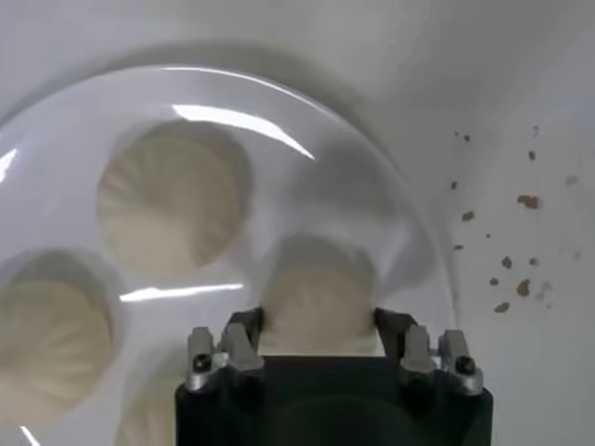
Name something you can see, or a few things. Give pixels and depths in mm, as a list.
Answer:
- plate (274, 102): 229 mm

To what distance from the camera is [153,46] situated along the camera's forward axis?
0.246m

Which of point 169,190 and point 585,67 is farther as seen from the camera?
point 585,67

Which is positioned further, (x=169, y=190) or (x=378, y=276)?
(x=378, y=276)

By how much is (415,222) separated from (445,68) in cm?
10.1

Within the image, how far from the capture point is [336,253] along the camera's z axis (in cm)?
24.8

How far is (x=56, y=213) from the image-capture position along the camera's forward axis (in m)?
0.238

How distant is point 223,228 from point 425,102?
149mm

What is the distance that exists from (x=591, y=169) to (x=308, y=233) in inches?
7.50

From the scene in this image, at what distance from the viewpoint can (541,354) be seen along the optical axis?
261 millimetres

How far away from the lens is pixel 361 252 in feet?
0.811

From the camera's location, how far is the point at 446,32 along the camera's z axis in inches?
9.81

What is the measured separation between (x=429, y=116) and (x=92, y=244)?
225 mm

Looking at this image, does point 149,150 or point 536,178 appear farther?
point 536,178

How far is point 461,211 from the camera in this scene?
0.836ft

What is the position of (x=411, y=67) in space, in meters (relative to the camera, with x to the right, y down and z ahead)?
(0.072, -0.098, 0.250)

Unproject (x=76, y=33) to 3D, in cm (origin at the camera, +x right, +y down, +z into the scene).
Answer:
(-13.6, -11.7, 24.5)

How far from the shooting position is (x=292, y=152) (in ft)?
0.779
